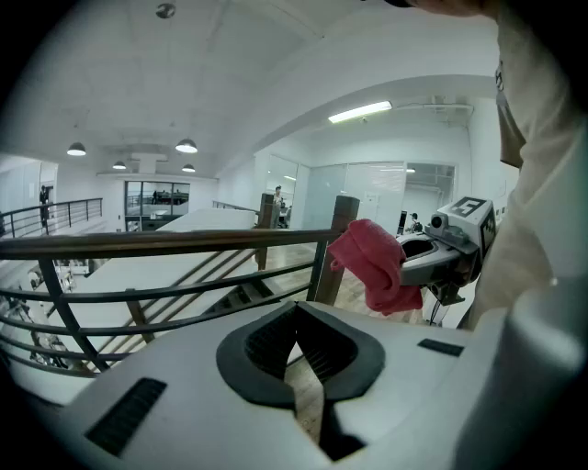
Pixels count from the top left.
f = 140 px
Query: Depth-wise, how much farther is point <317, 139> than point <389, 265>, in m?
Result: 3.50
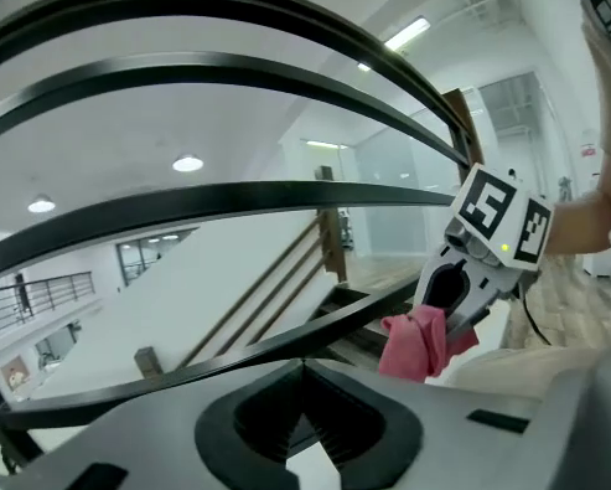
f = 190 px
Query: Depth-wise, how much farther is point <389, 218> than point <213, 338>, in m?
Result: 2.06
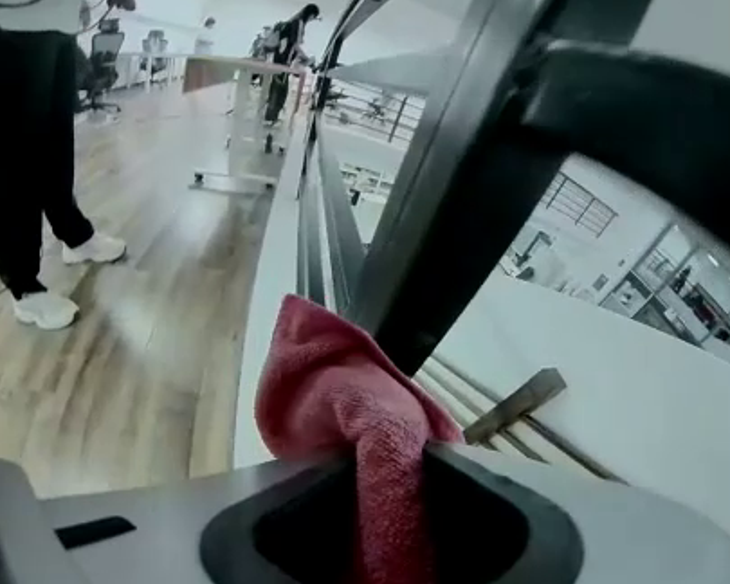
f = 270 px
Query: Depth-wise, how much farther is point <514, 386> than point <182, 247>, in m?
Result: 0.56
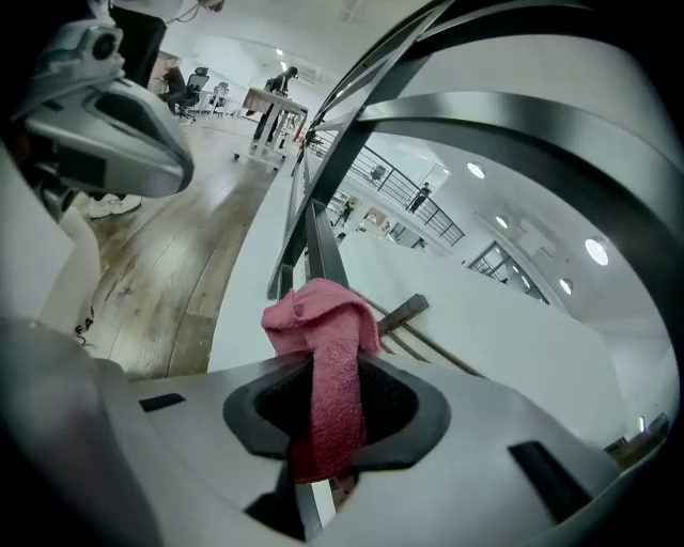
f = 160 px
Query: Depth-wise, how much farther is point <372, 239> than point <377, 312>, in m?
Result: 0.60
